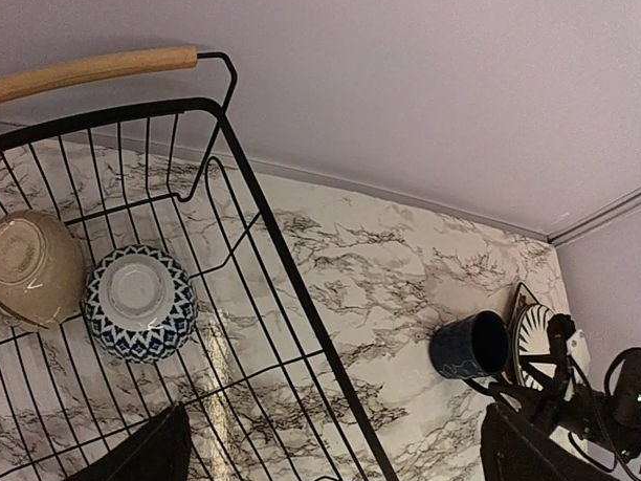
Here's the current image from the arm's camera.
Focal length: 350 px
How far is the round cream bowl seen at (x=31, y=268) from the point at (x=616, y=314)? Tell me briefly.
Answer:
Straight line: 101.4 cm.
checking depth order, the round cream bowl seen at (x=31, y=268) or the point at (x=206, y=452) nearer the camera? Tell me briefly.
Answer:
The round cream bowl seen at (x=31, y=268) sits closer.
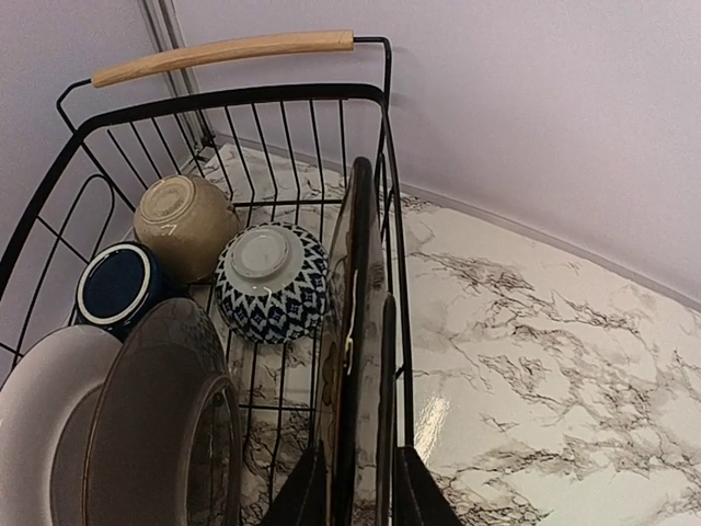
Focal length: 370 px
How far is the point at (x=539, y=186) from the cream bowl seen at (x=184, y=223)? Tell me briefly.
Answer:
Straight line: 35.7 cm.
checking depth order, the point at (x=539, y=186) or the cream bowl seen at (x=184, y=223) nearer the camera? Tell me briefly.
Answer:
The cream bowl seen at (x=184, y=223) sits closer.
